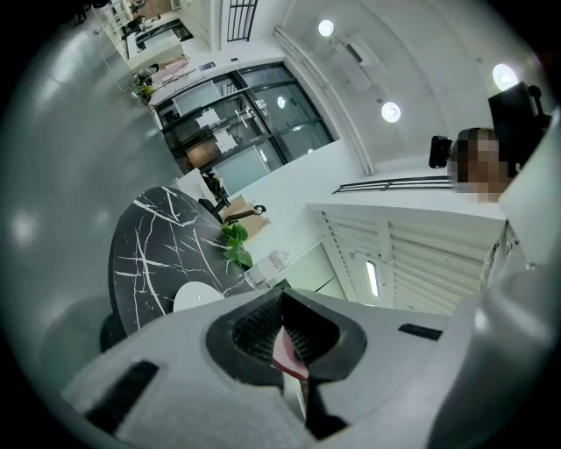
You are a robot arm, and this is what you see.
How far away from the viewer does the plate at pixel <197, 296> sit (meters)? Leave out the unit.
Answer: 0.2
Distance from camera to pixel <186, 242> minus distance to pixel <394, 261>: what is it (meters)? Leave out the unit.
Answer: -1.8
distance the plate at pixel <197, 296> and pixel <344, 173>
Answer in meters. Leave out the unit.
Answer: 4.4
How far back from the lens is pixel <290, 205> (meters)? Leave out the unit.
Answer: 3.4
